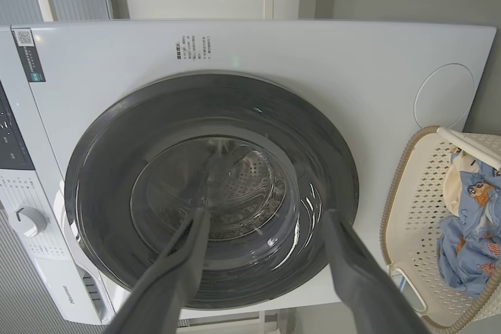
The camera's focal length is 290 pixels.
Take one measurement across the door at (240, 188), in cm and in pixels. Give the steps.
Real size ~ 44.5 cm
Edges: (70, 205), (357, 177)
Size in the image = sqrt((357 - 70)**2 + (205 - 177)**2) = 288 px
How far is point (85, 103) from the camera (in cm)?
39.9
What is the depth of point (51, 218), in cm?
47.9
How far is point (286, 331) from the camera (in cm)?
173.4
